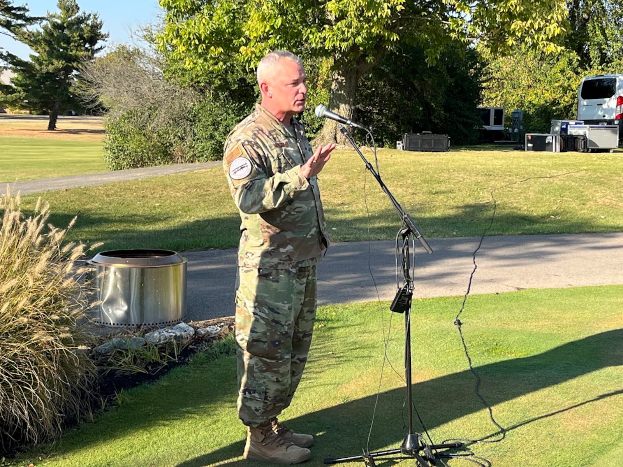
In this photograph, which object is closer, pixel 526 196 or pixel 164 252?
pixel 164 252

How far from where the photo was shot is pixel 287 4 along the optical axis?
18562 mm

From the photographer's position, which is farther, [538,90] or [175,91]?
[538,90]

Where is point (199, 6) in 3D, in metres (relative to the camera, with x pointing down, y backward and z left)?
(-6.84, -21.41, 3.38)

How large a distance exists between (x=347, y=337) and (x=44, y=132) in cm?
6131

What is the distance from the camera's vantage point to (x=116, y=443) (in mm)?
4027

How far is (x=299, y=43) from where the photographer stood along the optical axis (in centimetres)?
2039

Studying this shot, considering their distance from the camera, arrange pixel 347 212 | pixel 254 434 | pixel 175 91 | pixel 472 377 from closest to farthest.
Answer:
pixel 254 434, pixel 472 377, pixel 347 212, pixel 175 91

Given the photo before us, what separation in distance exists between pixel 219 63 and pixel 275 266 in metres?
19.2

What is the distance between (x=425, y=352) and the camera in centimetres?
566

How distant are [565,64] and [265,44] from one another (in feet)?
69.7

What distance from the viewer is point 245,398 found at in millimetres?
3691

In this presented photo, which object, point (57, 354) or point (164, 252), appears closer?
point (57, 354)

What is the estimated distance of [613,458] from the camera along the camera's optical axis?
3.85 m

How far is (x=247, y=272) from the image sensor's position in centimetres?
364

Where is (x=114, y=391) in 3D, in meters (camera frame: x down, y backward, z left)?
(1.06, -4.75, 1.32)

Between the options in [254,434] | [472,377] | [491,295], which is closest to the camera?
[254,434]

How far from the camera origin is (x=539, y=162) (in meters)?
19.3

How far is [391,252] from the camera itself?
997 cm

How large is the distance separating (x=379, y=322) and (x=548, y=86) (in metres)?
32.5

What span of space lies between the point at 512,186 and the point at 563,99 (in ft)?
72.6

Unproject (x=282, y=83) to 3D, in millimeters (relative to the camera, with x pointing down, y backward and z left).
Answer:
(-725, -3447, 142)

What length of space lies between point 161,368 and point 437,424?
208 cm
